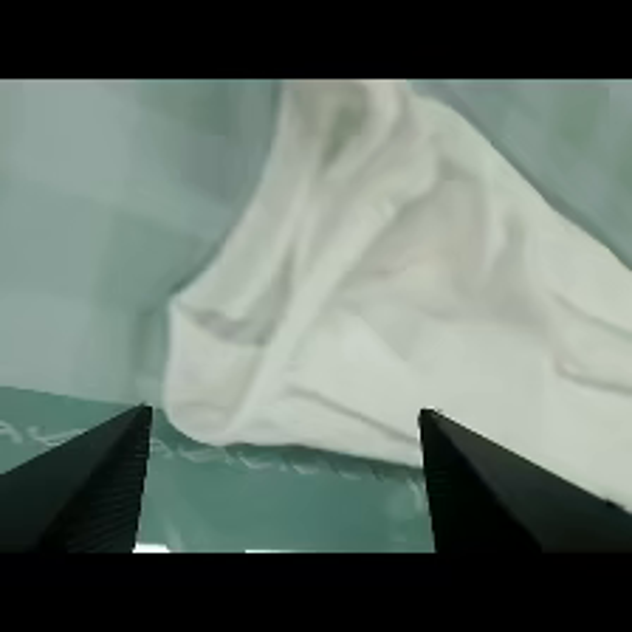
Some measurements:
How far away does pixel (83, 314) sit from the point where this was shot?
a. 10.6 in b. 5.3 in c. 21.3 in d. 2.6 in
a. 10.6 in
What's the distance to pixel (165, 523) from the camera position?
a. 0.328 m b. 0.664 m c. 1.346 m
a. 0.328 m
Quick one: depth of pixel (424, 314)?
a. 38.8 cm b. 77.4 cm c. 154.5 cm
a. 38.8 cm
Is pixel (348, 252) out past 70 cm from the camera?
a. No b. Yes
a. No
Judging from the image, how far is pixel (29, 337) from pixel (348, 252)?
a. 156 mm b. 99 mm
a. 156 mm
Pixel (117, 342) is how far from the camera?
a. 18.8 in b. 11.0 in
b. 11.0 in
